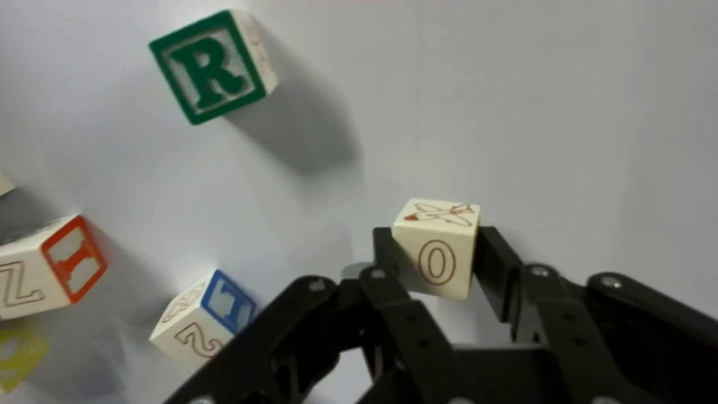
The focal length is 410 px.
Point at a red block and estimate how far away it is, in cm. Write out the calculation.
Location: (51, 268)
Opposite edges: (28, 234), (61, 307)
Size in pixels = √((61 - 28)² + (307 - 234)²) = 80 px
Real size ≈ 3.4 cm
Depth = focal length · real size / size in pixels = 410 · 3.4 / 80 = 17.4 cm
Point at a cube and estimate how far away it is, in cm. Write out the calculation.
Location: (440, 268)
Opposite edges: (425, 292), (438, 200)
Size in pixels = √((438 - 425)² + (292 - 200)²) = 93 px
Real size ≈ 3.9 cm
Depth = focal length · real size / size in pixels = 410 · 3.9 / 93 = 17.2 cm
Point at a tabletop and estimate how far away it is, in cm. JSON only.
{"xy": [560, 140], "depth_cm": 19.4}
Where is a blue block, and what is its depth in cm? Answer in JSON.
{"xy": [201, 317], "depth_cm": 18.3}
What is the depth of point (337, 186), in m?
0.20
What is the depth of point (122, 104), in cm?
17.5
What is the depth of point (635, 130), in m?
0.19
